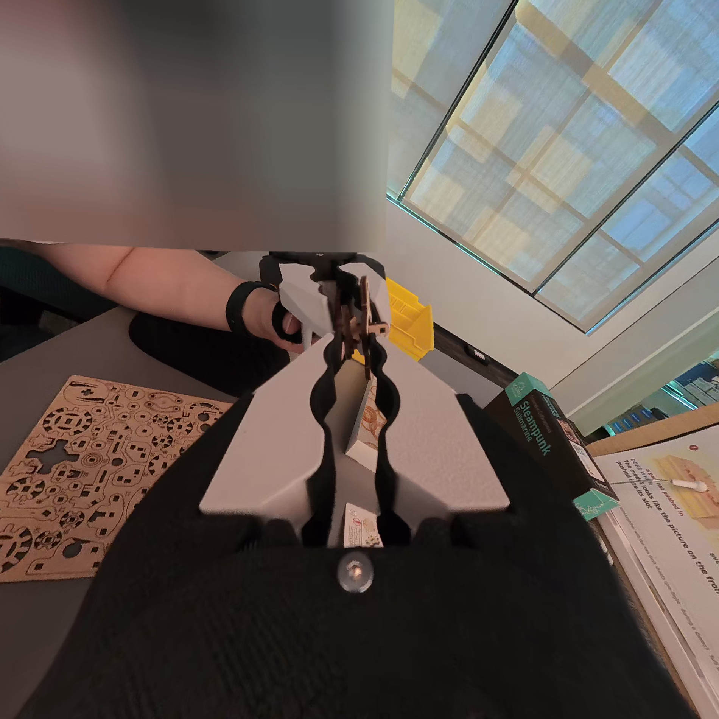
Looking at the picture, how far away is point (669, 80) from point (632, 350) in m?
1.990

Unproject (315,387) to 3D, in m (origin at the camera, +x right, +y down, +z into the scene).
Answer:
(-0.014, 0.009, 0.098)

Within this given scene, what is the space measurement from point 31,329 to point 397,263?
2.672 metres

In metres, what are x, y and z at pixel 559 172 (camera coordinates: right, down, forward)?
(1.580, -1.477, 2.408)

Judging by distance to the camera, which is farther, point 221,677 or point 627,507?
point 627,507

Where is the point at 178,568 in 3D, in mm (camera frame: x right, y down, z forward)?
(-32, 37, 54)

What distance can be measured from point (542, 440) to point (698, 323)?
3245mm

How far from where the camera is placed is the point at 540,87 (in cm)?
216.5

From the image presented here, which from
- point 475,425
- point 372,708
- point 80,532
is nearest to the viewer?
point 372,708

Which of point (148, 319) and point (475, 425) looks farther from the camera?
point (148, 319)

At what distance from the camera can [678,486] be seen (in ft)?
1.020

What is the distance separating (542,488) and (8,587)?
0.972 feet

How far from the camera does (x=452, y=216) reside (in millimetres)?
2645

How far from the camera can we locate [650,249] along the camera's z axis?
103.32 inches

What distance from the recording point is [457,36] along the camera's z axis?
207.4 cm

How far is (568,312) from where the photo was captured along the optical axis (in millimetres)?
2974

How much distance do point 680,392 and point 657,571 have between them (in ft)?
11.913

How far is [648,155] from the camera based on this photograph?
2.296 m

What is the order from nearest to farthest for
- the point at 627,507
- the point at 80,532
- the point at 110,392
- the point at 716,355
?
the point at 80,532 < the point at 110,392 < the point at 627,507 < the point at 716,355

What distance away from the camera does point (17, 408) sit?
248 mm

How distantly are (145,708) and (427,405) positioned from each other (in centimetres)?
7.6

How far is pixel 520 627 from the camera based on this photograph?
0.144ft

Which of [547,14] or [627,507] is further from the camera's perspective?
[547,14]
